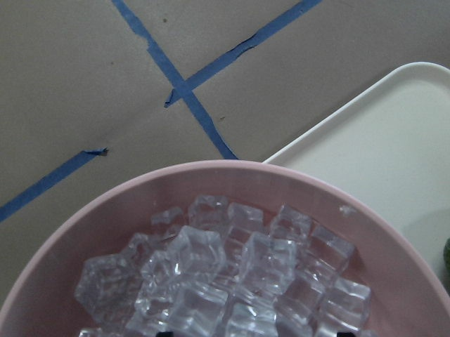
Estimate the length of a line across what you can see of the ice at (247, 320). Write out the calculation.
Physical size ≈ 2.3 cm
Endpoints: (228, 320), (275, 320)
Size in pixels = 275 − 228 = 47 px
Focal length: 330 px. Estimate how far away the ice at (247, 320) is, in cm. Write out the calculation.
Distance from the camera = focal length × physical size ÷ size in pixels = 330 × 2.3 ÷ 47 = 16.1 cm
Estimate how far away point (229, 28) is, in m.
0.26
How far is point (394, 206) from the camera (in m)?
0.23
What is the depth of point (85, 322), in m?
0.18
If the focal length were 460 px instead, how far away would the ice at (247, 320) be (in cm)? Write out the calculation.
Distance from the camera = focal length × physical size ÷ size in pixels = 460 × 2.3 ÷ 47 = 22.5 cm
